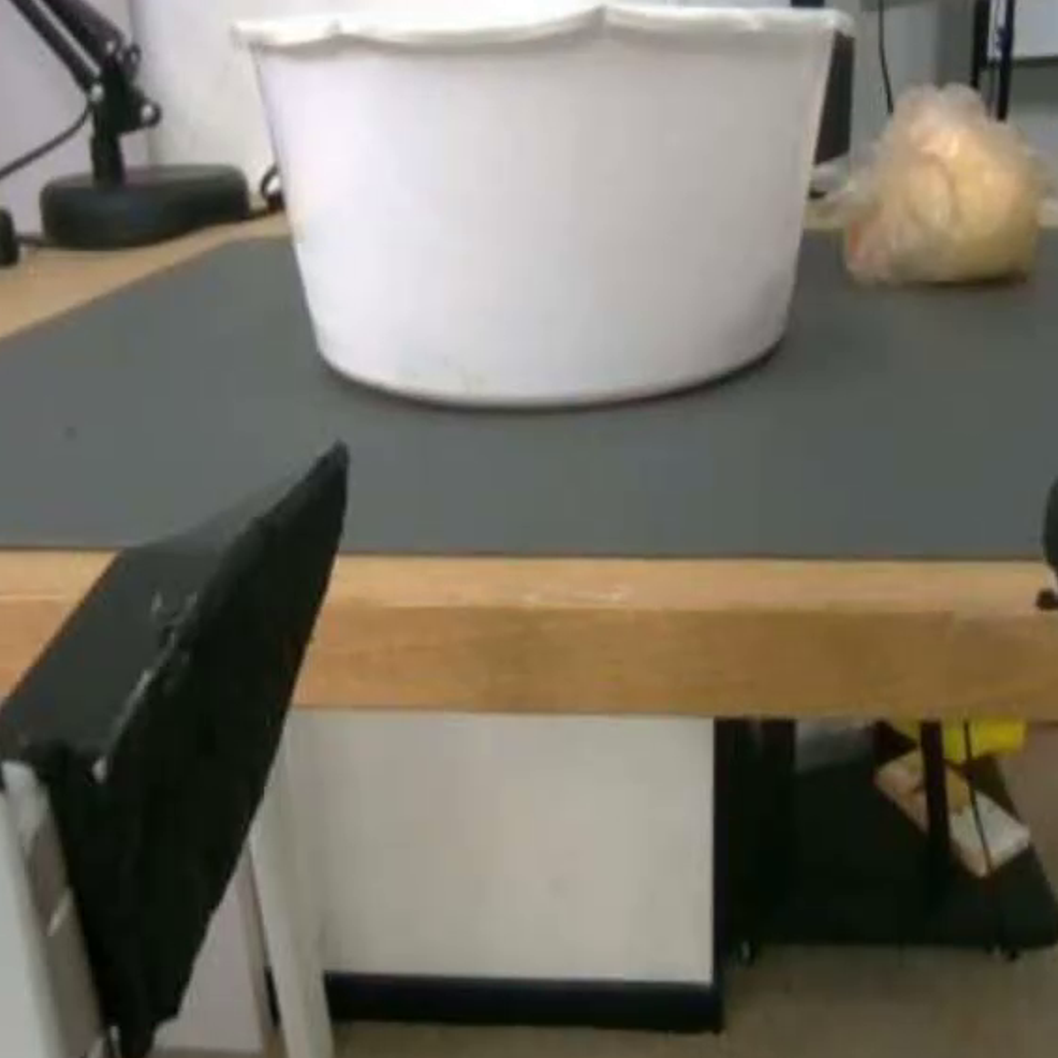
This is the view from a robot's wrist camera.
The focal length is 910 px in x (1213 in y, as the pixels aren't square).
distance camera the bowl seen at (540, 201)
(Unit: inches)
About 10.9 inches.
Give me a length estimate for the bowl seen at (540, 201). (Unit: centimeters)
About 18.4 centimeters.
